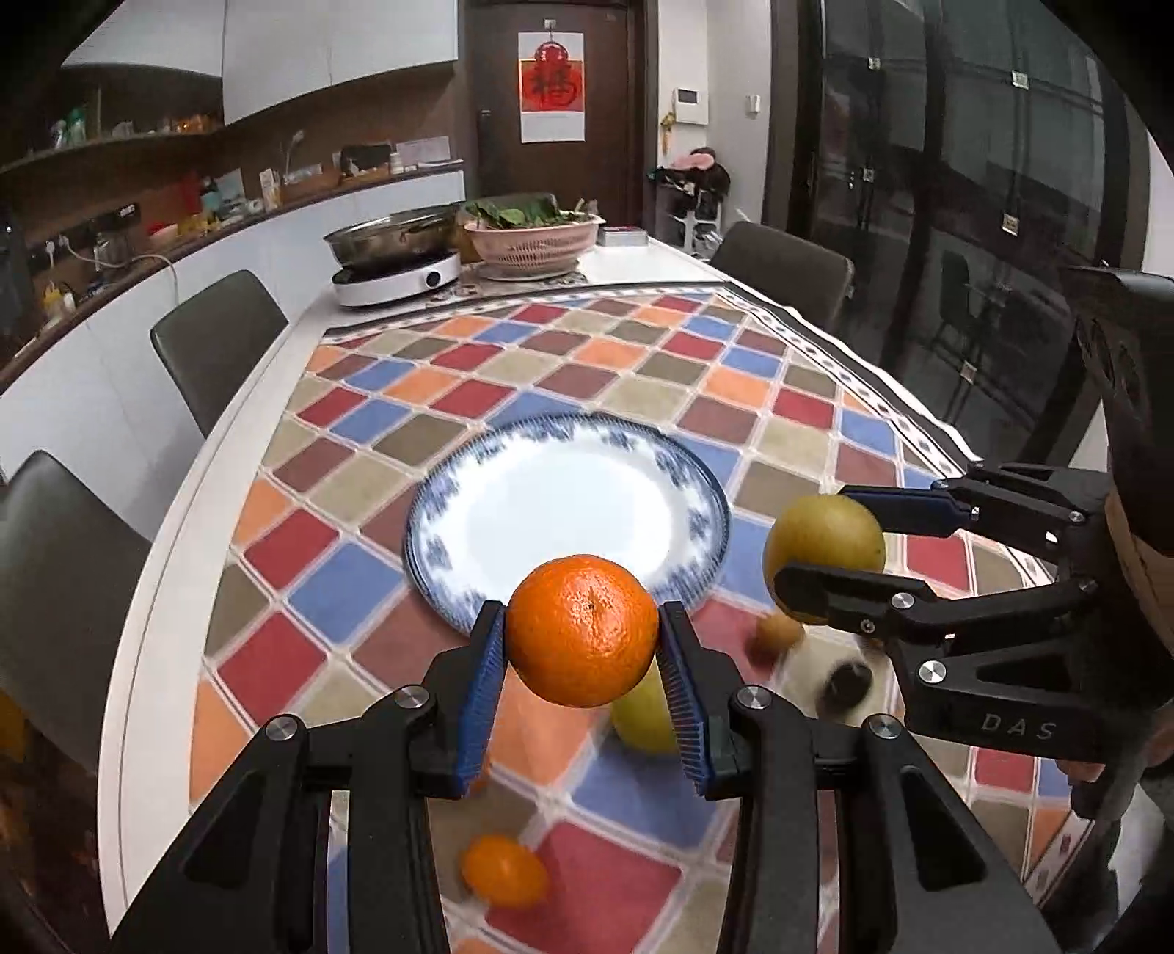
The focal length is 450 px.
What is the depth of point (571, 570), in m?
0.109
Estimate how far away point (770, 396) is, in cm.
43.8
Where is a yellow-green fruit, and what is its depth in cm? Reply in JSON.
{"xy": [821, 528], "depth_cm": 13.7}
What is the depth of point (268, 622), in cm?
24.3
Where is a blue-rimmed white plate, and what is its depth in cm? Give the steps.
Location: (532, 492)
Opposite edges: (406, 535), (725, 498)
Apparent size = sqrt((725 - 406)**2 + (535 - 498)**2) = 321 px
Real size ~ 21.9 cm
Depth = focal length * real size / apparent size = 450 * 21.9 / 321 = 30.7 cm
